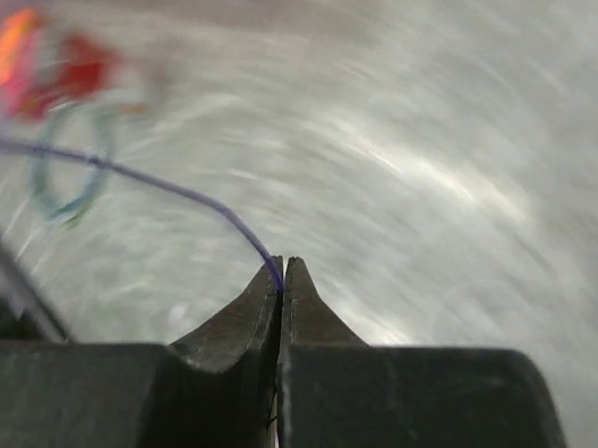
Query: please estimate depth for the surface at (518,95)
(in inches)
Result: The camera is 9.9 in from the surface at (518,95).
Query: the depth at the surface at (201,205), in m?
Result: Somewhere near 0.400 m.
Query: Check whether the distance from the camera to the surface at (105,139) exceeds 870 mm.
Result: No.
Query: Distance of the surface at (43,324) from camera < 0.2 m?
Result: No.
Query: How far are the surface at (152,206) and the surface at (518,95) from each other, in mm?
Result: That's roughly 336 mm.
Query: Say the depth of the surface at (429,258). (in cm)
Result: 27.3 cm, roughly.
